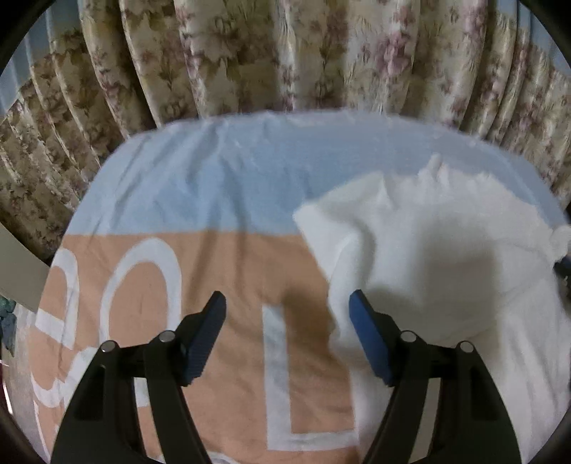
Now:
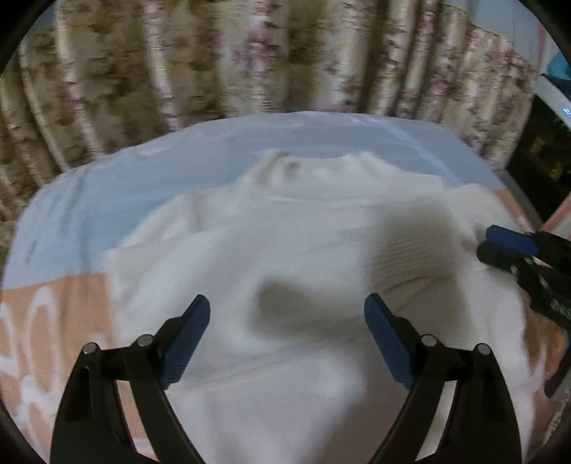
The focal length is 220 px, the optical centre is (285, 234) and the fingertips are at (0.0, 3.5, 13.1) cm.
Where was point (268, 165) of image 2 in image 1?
[437, 167]
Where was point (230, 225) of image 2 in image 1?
[423, 211]
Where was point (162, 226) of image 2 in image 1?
[360, 197]
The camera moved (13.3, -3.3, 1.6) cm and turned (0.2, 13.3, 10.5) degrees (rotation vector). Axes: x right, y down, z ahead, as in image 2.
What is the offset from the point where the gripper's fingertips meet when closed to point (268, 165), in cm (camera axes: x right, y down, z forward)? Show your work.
In image 1: (437, 167)
Lens distortion: too large to triangulate
Depth by eye ~ 23.6 cm
Right of the camera ~ -1.9 cm
Down from the camera ~ -7.7 cm
From the fingertips = (right, down, depth) - fingertips = (-1.9, -7.7, 23.6) - (0.0, 3.5, 13.1) = (-1.9, -11.2, 10.5) cm
If I closed now, would that point be between the fingertips? no
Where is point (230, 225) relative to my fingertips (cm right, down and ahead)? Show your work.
In image 1: (423, 211)
Lens distortion: too large to triangulate
Depth by eye ~ 19.4 cm
Right of the camera ~ -5.0 cm
Down from the camera ~ -0.8 cm
From the fingertips = (right, down, depth) - fingertips = (-5.0, -0.8, 19.4) - (0.0, 3.5, 13.1) = (-5.0, -4.3, 6.3) cm
If I closed now, would that point be between the fingertips? no
